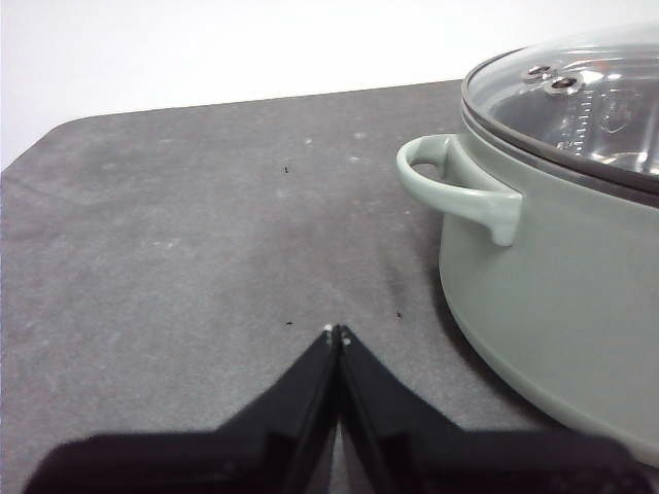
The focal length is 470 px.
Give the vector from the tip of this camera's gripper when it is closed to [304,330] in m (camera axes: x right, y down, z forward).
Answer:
(-0.021, 0.027, 0.170)

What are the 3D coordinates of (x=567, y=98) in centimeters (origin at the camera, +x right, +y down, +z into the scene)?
(14.7, -9.6, 30.1)

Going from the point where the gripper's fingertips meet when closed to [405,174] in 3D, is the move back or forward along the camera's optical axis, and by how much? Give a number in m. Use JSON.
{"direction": "forward", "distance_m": 0.080}

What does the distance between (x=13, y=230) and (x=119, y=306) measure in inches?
7.64

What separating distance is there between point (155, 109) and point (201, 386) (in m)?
0.593

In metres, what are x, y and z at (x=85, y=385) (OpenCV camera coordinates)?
(-0.149, 0.082, 0.278)

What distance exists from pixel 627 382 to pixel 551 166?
0.290ft

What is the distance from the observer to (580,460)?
0.173ft

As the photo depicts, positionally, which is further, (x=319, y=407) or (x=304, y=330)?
(x=304, y=330)

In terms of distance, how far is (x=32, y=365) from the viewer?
29.5 centimetres

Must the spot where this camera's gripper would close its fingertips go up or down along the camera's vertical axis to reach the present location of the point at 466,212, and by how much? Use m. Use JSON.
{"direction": "up", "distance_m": 0.042}

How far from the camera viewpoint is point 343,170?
0.499 meters

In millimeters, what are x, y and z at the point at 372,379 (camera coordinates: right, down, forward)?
(7, 28, 98)

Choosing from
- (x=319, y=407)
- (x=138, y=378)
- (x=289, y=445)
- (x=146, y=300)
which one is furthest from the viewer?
(x=146, y=300)

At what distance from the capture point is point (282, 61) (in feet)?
2.382

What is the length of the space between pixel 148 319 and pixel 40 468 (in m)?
0.288

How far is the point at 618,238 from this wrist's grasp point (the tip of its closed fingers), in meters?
0.106

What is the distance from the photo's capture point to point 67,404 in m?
0.268

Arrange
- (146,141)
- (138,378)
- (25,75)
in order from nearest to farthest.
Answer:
(138,378)
(146,141)
(25,75)

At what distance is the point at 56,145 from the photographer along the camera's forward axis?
2.095 feet

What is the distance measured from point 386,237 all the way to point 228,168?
0.233 m

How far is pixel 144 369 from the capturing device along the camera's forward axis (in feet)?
0.936

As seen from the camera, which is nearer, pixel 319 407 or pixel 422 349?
pixel 319 407

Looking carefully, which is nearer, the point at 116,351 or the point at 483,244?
the point at 483,244

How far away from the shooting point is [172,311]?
32.9 centimetres

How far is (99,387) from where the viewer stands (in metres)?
0.276

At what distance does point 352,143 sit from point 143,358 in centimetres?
35.7
